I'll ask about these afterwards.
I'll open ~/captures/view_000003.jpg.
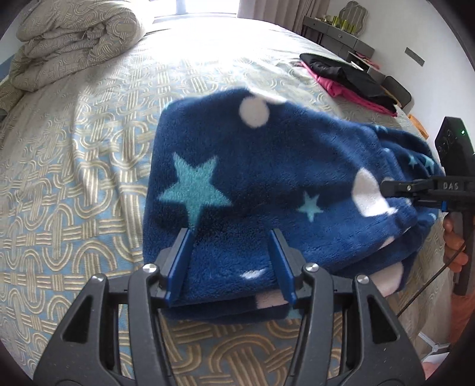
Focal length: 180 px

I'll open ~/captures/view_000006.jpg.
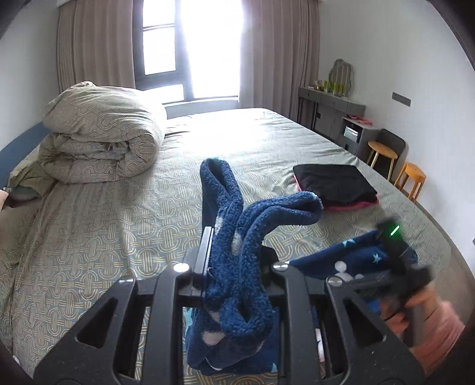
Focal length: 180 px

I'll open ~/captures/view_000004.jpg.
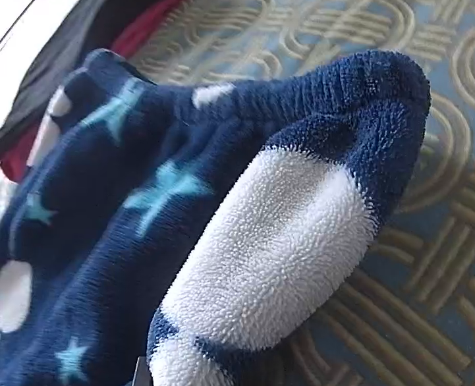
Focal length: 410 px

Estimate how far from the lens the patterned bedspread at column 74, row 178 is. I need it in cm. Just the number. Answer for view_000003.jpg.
18
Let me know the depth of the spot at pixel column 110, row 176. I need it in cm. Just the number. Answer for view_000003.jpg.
19
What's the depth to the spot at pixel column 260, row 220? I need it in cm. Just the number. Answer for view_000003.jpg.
13
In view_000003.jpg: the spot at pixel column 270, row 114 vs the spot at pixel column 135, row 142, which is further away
spot at pixel column 135, row 142
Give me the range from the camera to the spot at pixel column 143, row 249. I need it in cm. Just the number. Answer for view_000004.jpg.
16
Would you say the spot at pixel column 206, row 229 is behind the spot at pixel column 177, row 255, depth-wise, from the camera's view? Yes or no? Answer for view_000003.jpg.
yes
